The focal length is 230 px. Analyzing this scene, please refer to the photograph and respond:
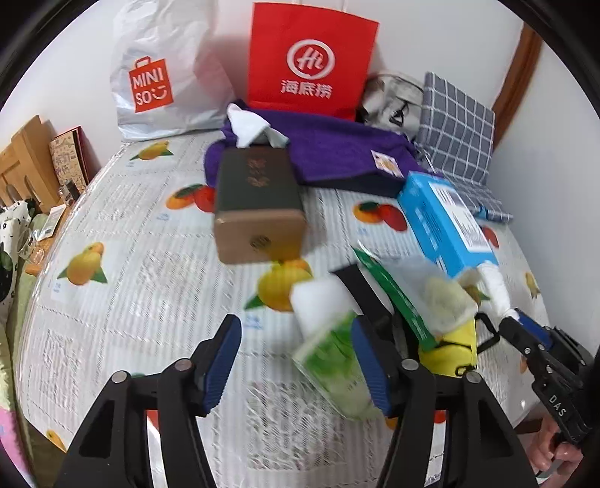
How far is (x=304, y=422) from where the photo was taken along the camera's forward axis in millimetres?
150

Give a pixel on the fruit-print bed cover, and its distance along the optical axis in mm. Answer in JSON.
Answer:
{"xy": [150, 270], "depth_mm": 203}

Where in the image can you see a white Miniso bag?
[161,71]

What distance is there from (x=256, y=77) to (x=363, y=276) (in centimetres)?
40.8

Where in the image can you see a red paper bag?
(311, 60)

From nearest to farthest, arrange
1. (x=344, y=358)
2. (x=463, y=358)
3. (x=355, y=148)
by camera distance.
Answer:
(x=344, y=358) → (x=463, y=358) → (x=355, y=148)

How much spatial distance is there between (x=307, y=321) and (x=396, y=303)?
0.266 ft

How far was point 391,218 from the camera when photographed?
0.298 metres

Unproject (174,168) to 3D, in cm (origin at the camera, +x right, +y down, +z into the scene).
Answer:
(-18.8, -14.3, 29.9)

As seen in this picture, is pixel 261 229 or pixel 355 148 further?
pixel 355 148

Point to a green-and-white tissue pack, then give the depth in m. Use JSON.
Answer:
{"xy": [330, 338], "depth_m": 0.145}

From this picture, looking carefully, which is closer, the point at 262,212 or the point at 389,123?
the point at 262,212

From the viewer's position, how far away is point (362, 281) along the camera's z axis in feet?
0.644

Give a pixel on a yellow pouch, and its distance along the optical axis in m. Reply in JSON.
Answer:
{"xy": [450, 345], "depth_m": 0.167}

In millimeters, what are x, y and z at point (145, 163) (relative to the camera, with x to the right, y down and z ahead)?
(-253, -163, 300)

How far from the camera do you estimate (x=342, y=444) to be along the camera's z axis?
0.462 feet

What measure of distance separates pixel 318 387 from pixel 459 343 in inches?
6.29

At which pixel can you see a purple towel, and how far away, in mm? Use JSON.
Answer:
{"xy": [338, 150], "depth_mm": 374}

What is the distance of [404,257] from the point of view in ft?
0.863

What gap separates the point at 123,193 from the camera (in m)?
0.259

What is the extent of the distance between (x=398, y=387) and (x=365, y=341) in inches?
1.12

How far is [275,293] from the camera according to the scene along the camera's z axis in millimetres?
212

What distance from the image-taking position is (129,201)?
9.92 inches
